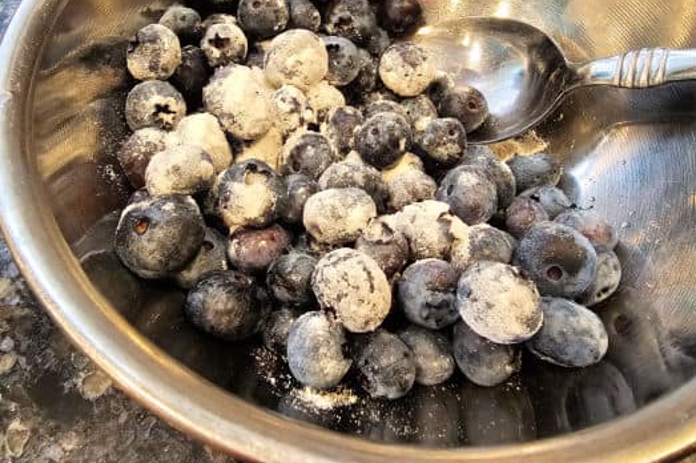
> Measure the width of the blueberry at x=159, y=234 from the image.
About 1.5 cm across.
